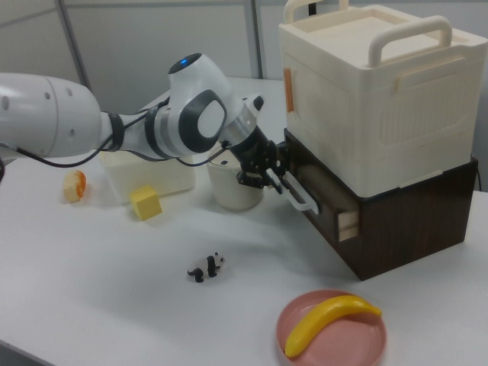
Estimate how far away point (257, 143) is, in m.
0.895
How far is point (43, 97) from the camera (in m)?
0.569
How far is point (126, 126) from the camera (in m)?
0.803
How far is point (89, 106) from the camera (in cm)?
61.4
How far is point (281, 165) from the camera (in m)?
0.978
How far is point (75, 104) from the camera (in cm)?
59.5
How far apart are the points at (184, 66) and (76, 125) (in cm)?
25.1
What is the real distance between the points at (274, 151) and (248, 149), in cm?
6.9
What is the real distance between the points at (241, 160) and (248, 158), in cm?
1.9
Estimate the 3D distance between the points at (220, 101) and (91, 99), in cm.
25.2
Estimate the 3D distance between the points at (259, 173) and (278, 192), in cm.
7.4
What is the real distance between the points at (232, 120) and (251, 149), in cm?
7.7
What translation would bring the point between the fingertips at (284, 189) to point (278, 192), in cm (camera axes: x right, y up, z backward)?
-1.3, -0.6, 1.3
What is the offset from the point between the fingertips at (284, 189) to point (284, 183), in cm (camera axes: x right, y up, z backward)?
0.0, 1.3, 2.2
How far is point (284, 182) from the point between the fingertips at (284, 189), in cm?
2.8
